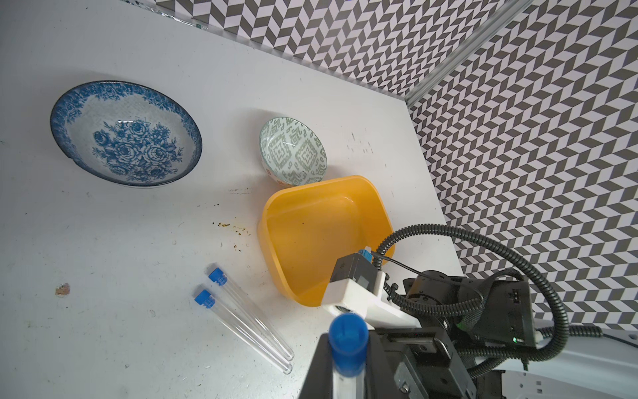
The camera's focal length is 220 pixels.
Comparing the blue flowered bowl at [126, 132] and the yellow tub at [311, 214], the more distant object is the yellow tub.
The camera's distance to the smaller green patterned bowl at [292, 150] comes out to 423 millimeters.
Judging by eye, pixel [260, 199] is 376 millimeters from the camera.
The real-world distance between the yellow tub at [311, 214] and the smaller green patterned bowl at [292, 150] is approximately 119 millimeters.
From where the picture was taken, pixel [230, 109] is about 392 millimeters away.
